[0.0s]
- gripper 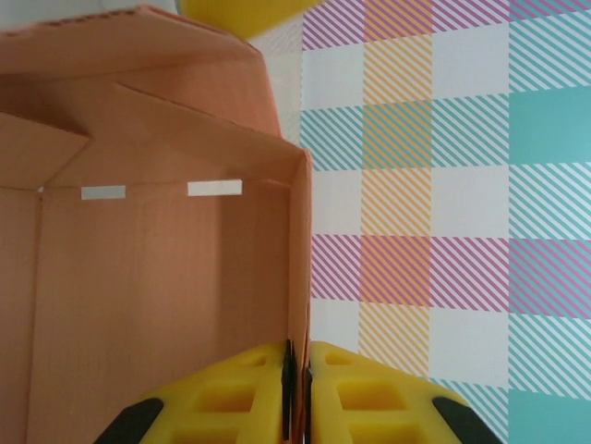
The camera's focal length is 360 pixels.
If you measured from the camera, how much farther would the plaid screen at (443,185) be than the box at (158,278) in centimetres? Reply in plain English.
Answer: The depth gap between the box at (158,278) and the farther plaid screen at (443,185) is 32.7 cm.
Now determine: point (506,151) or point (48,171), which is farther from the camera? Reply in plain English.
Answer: Between point (506,151) and point (48,171), the greater distance from the camera belongs to point (506,151).
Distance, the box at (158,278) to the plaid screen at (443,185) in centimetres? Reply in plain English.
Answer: The 3D distance between the box at (158,278) and the plaid screen at (443,185) comes to 41.0 cm.
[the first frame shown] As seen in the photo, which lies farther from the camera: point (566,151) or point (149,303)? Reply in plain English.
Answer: Of point (566,151) and point (149,303), the one sitting further away is point (566,151).
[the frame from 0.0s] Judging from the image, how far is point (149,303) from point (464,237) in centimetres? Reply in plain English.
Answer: Point (464,237) lies at a distance from point (149,303) of about 41.2 cm.
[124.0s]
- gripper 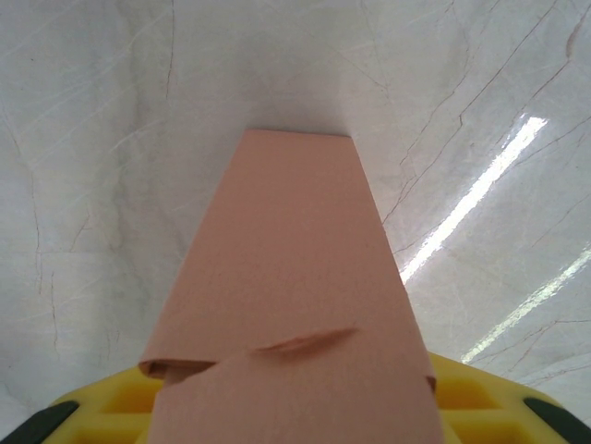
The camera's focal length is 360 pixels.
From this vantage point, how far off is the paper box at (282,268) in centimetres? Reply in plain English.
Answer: The paper box at (282,268) lies at roughly 7.1 cm from the camera.
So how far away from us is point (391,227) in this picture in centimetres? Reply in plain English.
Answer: In camera coordinates, point (391,227) has a depth of 15.2 cm.
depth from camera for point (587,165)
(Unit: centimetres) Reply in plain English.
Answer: Measured from the camera, point (587,165) is 13.0 cm away.
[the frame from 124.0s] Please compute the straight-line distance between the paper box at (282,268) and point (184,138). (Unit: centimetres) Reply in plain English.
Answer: Straight-line distance, the paper box at (282,268) to point (184,138): 8.9 cm.
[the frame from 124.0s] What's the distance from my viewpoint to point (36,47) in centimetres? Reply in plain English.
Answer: The z-distance from the camera to point (36,47) is 12.8 cm.
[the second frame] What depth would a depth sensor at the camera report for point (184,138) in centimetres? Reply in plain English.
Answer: The estimated depth of point (184,138) from the camera is 14.0 cm.
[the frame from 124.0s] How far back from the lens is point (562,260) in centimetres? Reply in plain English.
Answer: Seen from the camera, point (562,260) lies at a depth of 15.1 cm.
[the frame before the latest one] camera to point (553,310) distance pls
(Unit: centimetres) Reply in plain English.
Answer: Measured from the camera, point (553,310) is 41.3 cm away.
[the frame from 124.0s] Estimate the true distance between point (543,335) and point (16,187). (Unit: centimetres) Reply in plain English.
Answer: Point (16,187) lies at a distance from point (543,335) of about 25.4 cm.
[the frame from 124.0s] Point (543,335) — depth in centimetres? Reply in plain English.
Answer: Point (543,335) sits 17.4 cm from the camera.
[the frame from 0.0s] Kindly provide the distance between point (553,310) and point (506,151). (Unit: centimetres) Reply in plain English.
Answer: The distance from point (553,310) to point (506,151) is 19.3 cm.
